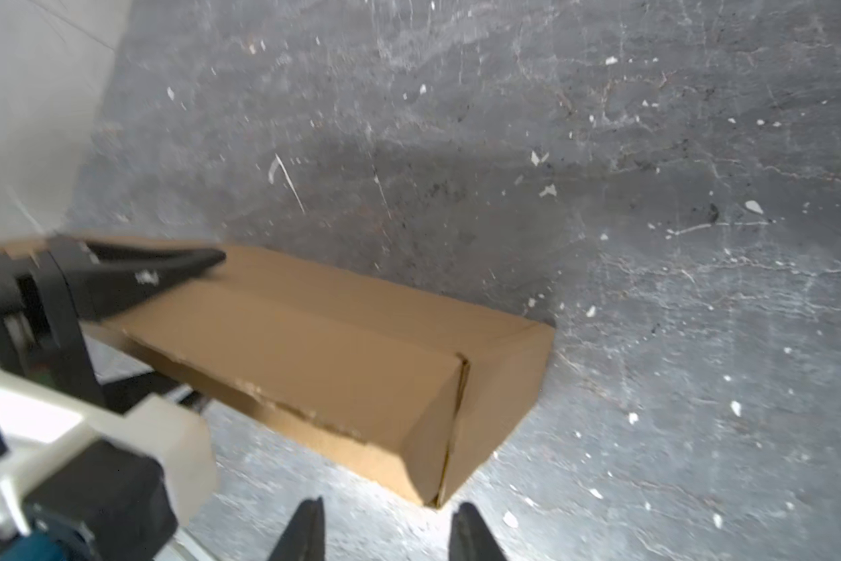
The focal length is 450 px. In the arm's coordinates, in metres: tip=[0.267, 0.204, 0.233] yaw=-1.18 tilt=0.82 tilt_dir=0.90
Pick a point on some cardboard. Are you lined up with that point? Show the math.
Cardboard: pixel (394, 376)
Going straight down, the gripper lands at: (542, 424)
Offset right in the picture ≈ -0.016 m
Offset up in the picture ≈ 0.028 m
Picture right, in the arm's axes = (cos(yaw), sin(yaw)) = (cos(-1.18), sin(-1.18)) = (0.381, -0.925)
Picture up, in the arm's axes = (-sin(yaw), cos(yaw)) = (0.925, 0.381)
Move = offset right × picture right + offset up × picture up = -0.016 × (0.381, -0.925) + 0.028 × (0.925, 0.381) = (0.020, 0.025) m
Target = tip + move = (0.267, 0.204) + (0.020, 0.025) = (0.287, 0.229) m
Length of the move = √(0.020² + 0.025²) = 0.032 m
Lined up (within 0.02 m)? 0.032 ≥ 0.02, so no
